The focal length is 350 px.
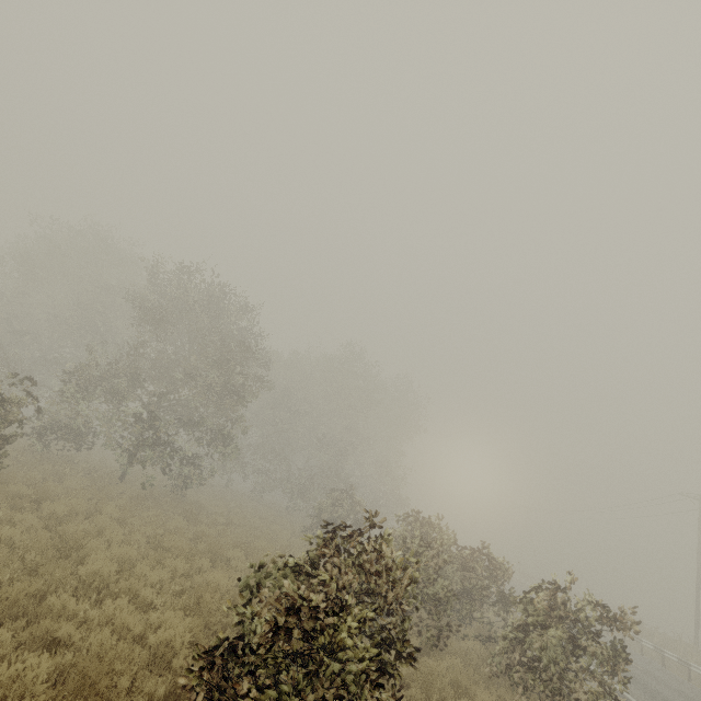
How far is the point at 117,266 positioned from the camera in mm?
27219

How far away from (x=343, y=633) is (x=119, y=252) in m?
33.6

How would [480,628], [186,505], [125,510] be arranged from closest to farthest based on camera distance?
[125,510] → [480,628] → [186,505]

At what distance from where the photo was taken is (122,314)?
91.6 ft

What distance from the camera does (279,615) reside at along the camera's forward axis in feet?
11.5

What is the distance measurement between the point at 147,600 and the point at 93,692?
10.1ft

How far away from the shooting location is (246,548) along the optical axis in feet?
40.2

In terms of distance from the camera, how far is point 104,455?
26547 millimetres

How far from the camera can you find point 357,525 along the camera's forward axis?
21109 mm

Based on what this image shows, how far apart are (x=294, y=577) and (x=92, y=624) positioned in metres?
3.16

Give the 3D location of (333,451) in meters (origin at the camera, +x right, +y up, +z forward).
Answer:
(-1.48, -8.83, 30.53)

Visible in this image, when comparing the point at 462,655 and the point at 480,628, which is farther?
the point at 480,628

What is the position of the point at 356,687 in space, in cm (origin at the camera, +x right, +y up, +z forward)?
(6, -308, 321)

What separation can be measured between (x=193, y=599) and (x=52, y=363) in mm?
25326

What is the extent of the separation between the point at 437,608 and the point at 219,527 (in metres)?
9.29

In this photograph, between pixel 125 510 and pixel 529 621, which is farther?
pixel 125 510

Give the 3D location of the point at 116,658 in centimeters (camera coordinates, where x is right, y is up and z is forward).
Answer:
(-322, -425, 483)

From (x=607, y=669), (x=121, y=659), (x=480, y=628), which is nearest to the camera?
(x=121, y=659)

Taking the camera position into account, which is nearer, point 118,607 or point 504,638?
point 118,607

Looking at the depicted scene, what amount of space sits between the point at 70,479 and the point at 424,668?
13.6 meters

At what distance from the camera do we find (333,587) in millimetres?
3998

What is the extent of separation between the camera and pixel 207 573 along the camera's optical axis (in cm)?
870
